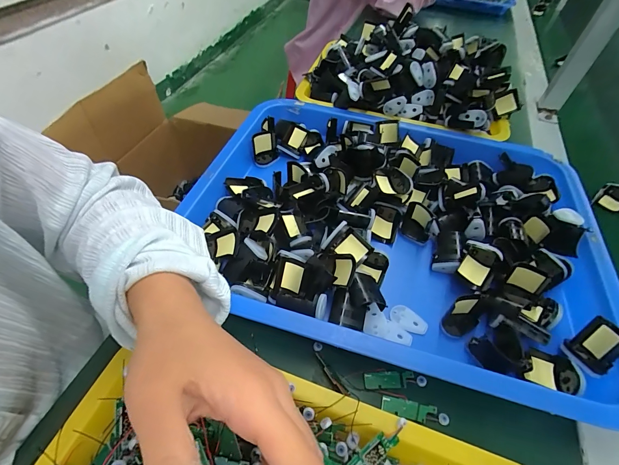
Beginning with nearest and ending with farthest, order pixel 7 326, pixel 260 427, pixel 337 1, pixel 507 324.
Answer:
pixel 260 427, pixel 7 326, pixel 507 324, pixel 337 1

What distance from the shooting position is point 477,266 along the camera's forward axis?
317 millimetres

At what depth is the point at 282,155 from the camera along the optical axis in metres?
0.444

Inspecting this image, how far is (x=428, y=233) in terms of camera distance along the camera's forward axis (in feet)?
1.154

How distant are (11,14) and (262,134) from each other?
1.501 m

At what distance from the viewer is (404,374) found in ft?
0.893

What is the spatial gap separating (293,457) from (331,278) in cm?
17.7

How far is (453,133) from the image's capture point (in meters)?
0.441

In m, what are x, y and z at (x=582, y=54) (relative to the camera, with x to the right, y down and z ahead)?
(0.420, -0.274, 0.484)

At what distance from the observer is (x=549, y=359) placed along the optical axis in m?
0.277

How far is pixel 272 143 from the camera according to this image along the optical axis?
434mm

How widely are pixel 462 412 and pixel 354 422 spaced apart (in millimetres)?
102

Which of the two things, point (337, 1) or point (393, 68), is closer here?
point (393, 68)

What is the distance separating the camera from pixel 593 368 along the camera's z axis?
0.860 feet

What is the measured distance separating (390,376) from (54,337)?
0.964 ft

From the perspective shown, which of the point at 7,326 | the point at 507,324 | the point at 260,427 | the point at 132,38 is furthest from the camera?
the point at 132,38

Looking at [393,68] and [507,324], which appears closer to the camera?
[507,324]

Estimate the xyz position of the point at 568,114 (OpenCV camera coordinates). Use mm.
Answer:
(1041, -476, 1265)

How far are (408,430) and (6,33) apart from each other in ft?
5.766

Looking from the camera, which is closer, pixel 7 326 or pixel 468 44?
pixel 7 326

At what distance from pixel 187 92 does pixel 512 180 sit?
214.2 cm

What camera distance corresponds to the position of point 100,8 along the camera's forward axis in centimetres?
144.9

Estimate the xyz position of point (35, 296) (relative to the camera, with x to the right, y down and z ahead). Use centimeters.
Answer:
(-21.4, 5.0, 24.6)
